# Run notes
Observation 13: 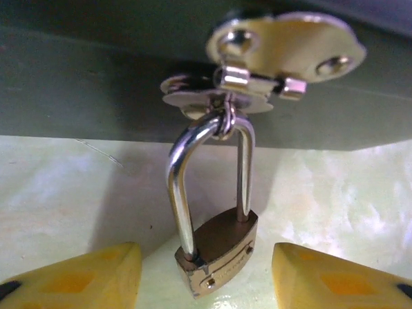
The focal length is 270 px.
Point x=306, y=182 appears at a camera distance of 0.135 metres.
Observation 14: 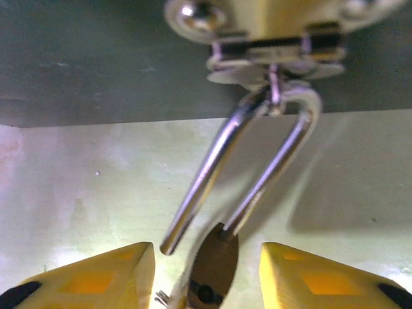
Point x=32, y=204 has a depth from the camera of 0.122 metres.
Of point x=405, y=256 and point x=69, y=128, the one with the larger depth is point x=69, y=128.
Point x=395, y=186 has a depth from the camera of 0.094 metres.
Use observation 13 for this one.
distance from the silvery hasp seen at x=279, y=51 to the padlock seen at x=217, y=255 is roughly 0.062 metres
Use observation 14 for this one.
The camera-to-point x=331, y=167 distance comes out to 0.098 metres.
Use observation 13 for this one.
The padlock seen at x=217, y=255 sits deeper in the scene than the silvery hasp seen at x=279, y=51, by 0.043 metres.
